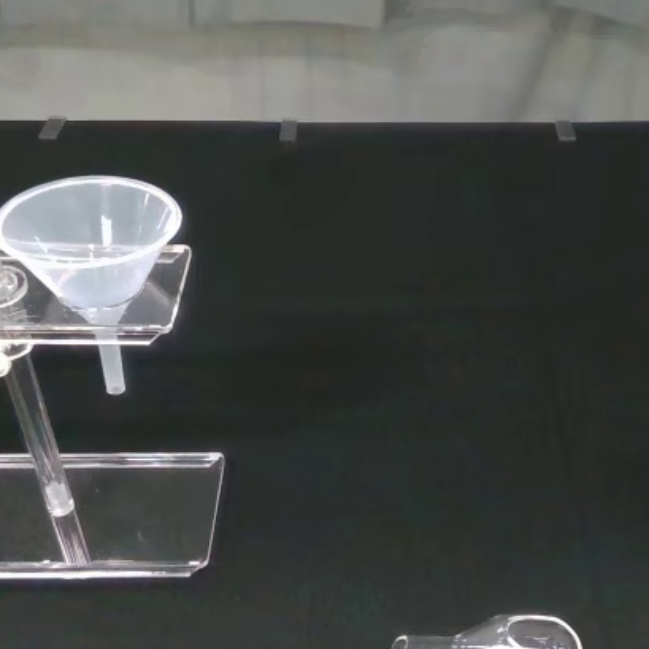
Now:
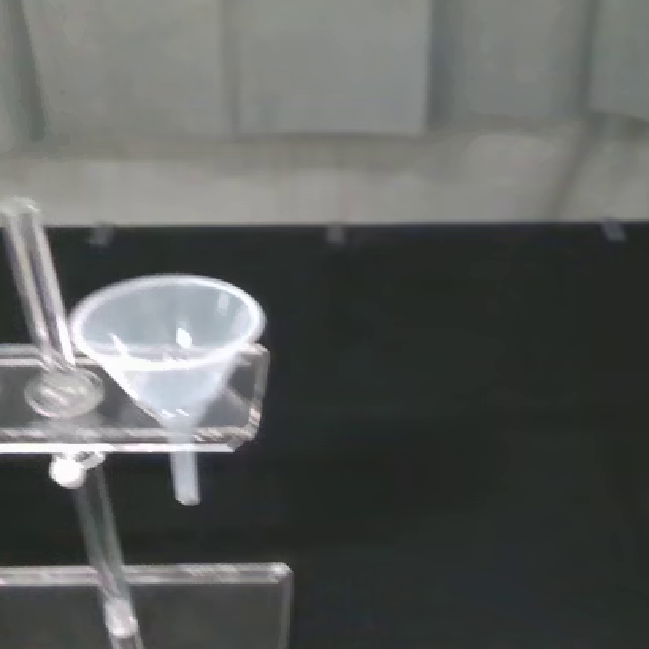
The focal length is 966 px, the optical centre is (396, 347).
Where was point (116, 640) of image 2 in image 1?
[56, 519]
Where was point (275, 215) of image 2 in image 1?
[237, 109]
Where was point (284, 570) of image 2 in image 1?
[217, 455]
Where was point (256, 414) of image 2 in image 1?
[176, 311]
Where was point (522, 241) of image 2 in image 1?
[473, 142]
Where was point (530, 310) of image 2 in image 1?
[475, 211]
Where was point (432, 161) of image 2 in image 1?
[395, 55]
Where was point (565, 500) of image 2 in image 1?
[490, 395]
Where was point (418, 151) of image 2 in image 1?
[380, 45]
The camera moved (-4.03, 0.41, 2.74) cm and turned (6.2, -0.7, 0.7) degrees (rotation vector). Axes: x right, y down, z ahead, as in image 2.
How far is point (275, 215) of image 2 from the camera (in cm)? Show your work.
Same point in image 1: (237, 109)
Lens distortion: small
Without the rotation = (237, 109) rotated by (-6.2, 0.7, -0.7) degrees = (250, 220)
Parallax in x = 250 - 275 = -25 px
Pixels from centre = 250 - 396 = -146 px
Depth = (focal length * move right - pixels from centre * move ahead) / parallax = (966 * (-4.03) - (-146) * 2.74) / (-25) = (-3892.98 - (-400.04)) / (-25) = -3492.94 / (-25) = 139.7 cm
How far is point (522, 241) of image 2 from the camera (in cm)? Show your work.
Same point in image 1: (473, 142)
Lens distortion: small
Without the rotation = (473, 142) rotated by (-6.2, 0.7, -0.7) degrees = (482, 248)
Parallax in x = 482 - 522 = -40 px
Pixels from centre = 482 - 396 = 86 px
Depth = (focal length * move right - pixels from centre * move ahead) / parallax = (966 * (-4.03) - 86 * 2.74) / (-40) = (-3892.98 - 235.64) / (-40) = -4128.62 / (-40) = 103.2 cm
